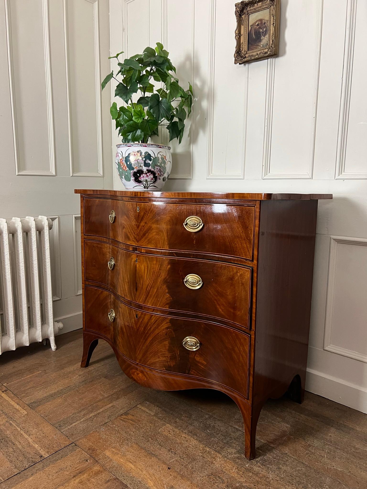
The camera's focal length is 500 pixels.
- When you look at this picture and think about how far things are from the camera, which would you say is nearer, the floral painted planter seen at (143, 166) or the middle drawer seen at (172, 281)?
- The middle drawer.
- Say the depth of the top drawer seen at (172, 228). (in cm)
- ~198.1 centimeters.
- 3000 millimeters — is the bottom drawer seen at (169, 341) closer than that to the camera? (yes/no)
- Yes.
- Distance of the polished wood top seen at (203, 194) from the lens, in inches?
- ~73.8 inches.
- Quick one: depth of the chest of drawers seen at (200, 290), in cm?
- ~196.7 centimeters.
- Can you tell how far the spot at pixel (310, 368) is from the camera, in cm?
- ~237.0 centimeters.
